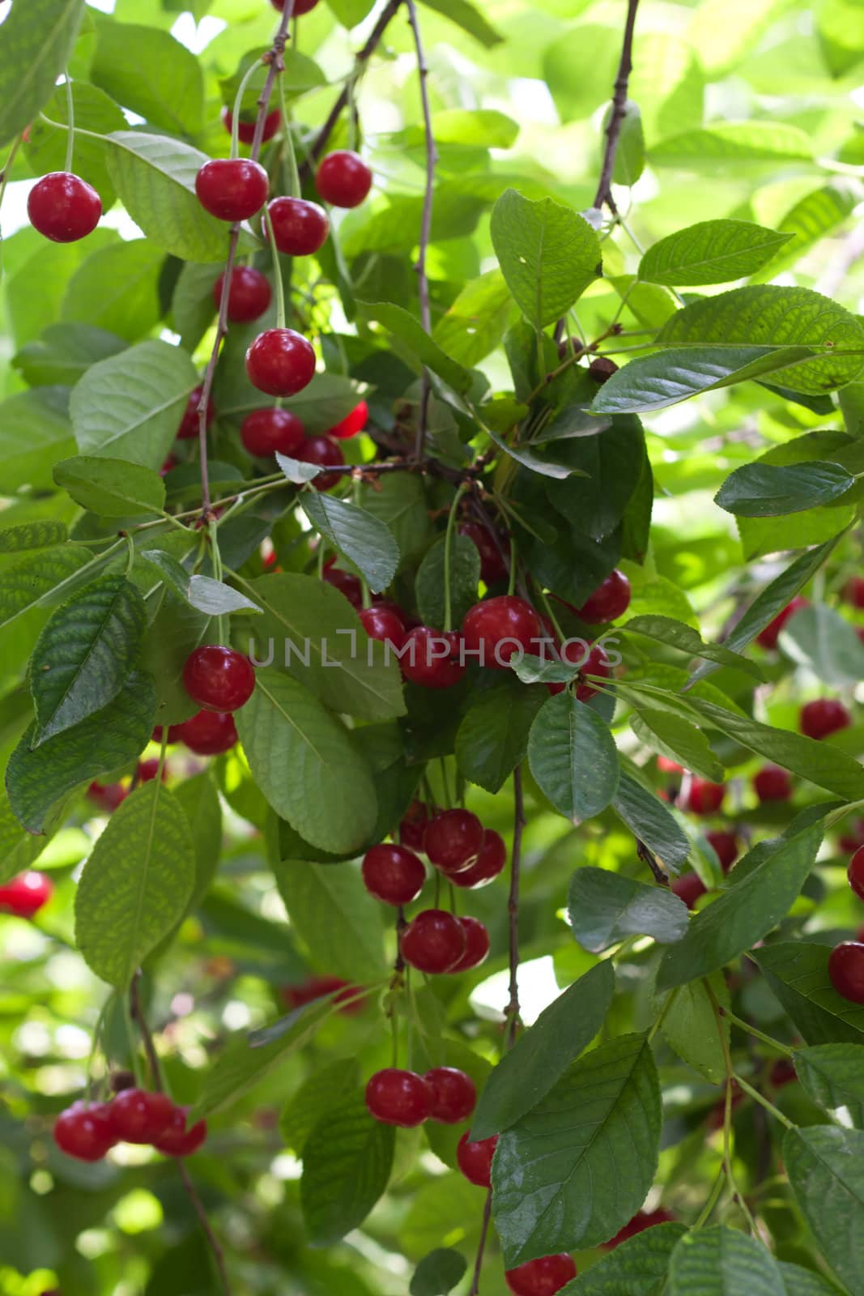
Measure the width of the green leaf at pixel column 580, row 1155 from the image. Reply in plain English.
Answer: The real width of the green leaf at pixel column 580, row 1155 is roughly 34 millimetres.
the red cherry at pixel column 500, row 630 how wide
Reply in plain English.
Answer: The red cherry at pixel column 500, row 630 is roughly 21 millimetres across.
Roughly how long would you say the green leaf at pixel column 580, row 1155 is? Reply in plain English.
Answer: At its longest, the green leaf at pixel column 580, row 1155 measures roughly 64 millimetres.
